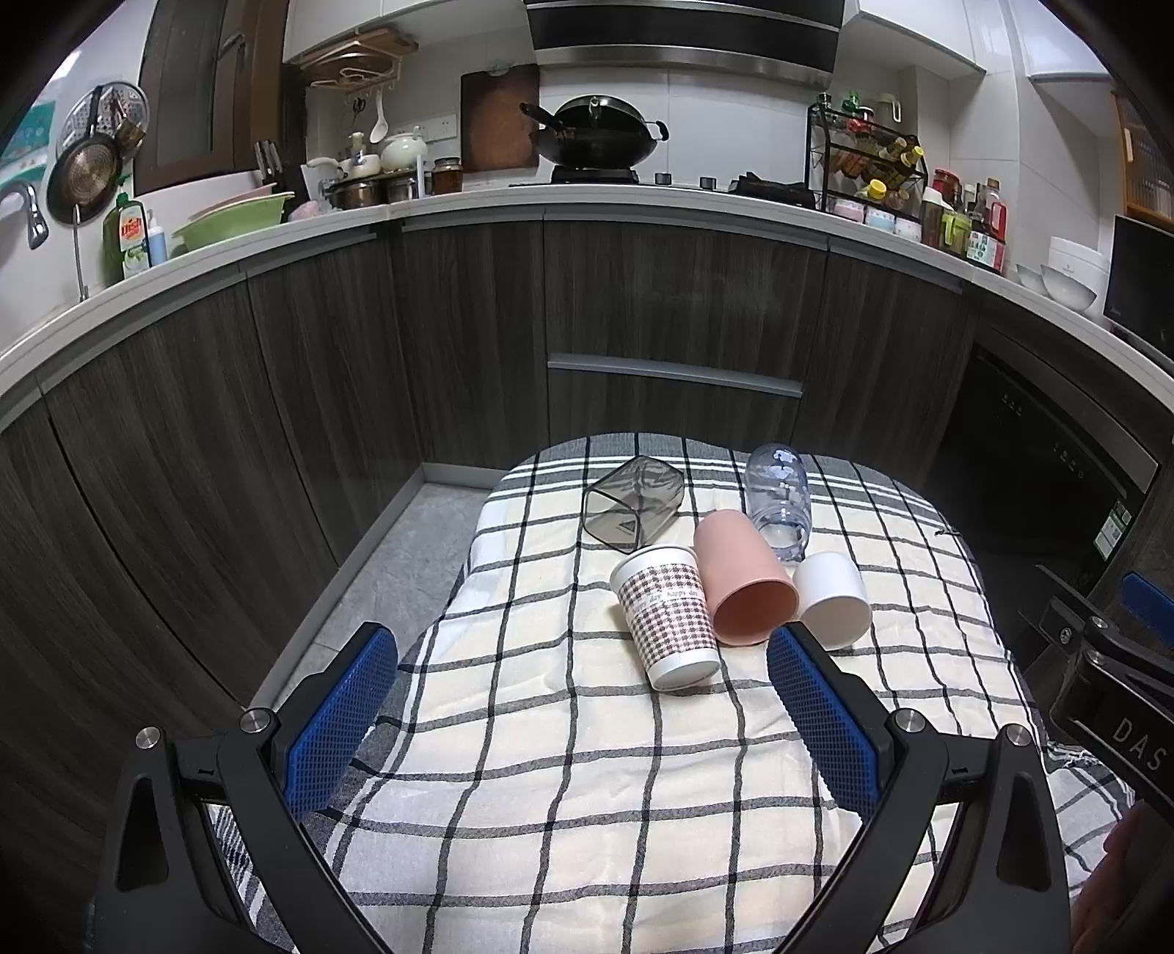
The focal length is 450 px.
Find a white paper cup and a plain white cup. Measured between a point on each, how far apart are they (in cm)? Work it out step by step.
White paper cup: at (666, 615), depth ~ 30.2 cm
Plain white cup: at (833, 599), depth ~ 30.2 cm
Difference across the image ~ 13.3 cm
Depth difference = 30.2 - 30.2 = 0.0 cm
Distance = sqrt(difference across the image**2 + depth difference**2) = sqrt(13.3**2 + 0.0**2) = 13.3 cm
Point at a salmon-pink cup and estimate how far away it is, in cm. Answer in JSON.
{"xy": [742, 577], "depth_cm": 31.5}
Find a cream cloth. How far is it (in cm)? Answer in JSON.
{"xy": [557, 792], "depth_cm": 24.7}
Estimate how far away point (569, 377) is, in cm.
102.2
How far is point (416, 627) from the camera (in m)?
0.907
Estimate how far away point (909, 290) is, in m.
0.715
